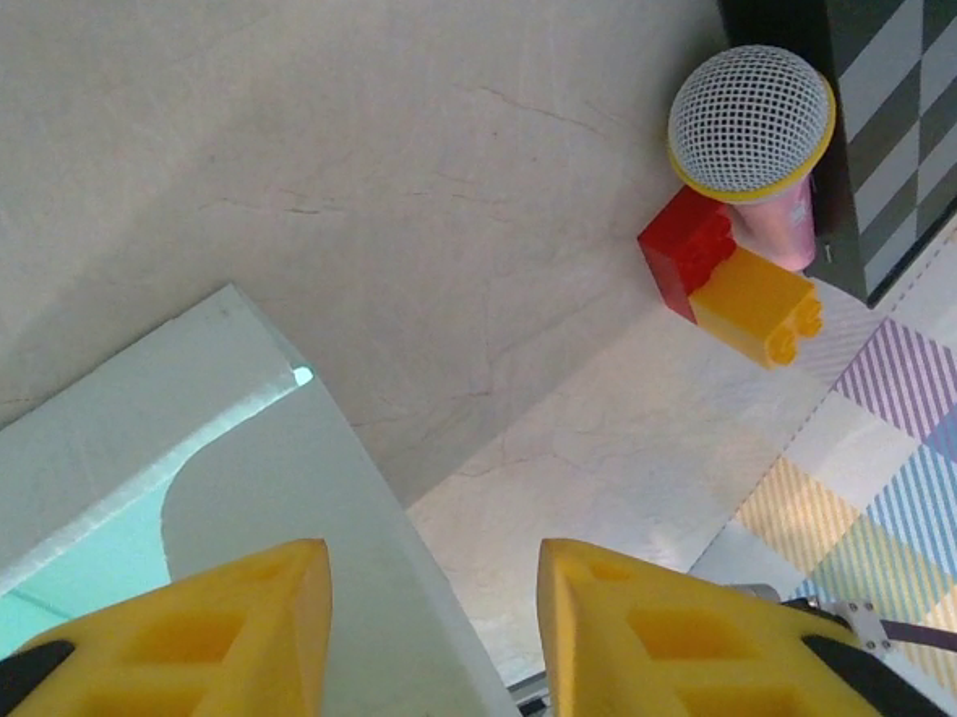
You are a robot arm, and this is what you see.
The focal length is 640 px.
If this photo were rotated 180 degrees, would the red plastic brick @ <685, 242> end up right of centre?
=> No
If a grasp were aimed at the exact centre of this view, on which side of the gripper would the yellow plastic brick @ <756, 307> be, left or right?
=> Right
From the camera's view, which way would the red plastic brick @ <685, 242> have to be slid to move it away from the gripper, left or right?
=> Right
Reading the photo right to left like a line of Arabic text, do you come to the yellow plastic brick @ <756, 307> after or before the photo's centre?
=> Before
